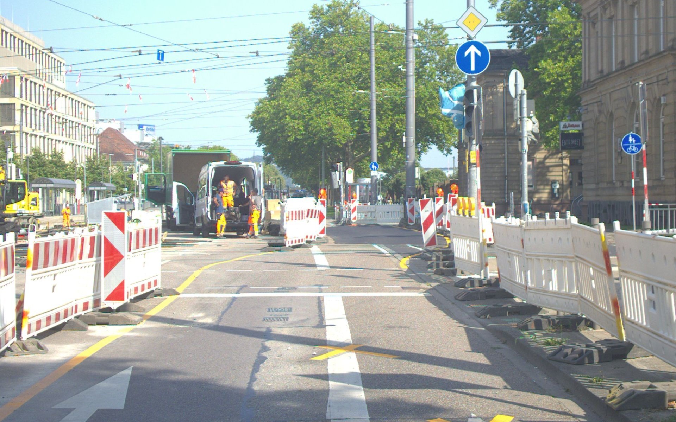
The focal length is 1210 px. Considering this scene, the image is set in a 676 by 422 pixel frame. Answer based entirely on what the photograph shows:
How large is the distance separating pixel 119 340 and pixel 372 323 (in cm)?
299

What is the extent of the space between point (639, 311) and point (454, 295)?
7115mm

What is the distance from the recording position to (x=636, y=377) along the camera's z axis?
29.4ft

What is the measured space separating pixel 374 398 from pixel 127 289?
5703mm

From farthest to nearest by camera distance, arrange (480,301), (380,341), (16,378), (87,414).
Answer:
(480,301), (380,341), (16,378), (87,414)

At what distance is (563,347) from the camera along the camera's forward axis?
10.7m

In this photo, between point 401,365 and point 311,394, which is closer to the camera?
point 311,394

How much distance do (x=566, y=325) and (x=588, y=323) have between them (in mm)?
216

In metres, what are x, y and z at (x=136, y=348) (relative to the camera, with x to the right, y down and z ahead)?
(-1.87, 1.32, 11.32)

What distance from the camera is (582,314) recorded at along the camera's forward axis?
12.4m

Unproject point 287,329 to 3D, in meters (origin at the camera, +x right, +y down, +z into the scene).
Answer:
(-0.52, 1.32, 13.10)

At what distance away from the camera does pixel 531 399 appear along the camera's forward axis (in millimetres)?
8680

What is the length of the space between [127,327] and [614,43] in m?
39.4

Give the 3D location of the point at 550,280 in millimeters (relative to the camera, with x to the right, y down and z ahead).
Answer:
(2445, 834, 13754)

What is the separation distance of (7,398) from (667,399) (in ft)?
15.0

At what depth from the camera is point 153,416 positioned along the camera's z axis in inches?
315

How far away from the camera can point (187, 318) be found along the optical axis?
558 inches

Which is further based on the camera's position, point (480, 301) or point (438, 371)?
point (480, 301)

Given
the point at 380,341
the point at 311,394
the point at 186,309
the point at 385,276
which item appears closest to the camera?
the point at 311,394

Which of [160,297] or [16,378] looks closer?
[16,378]

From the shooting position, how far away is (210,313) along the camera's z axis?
14.7 m

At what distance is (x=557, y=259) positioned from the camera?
13210mm

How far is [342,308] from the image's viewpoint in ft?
49.9
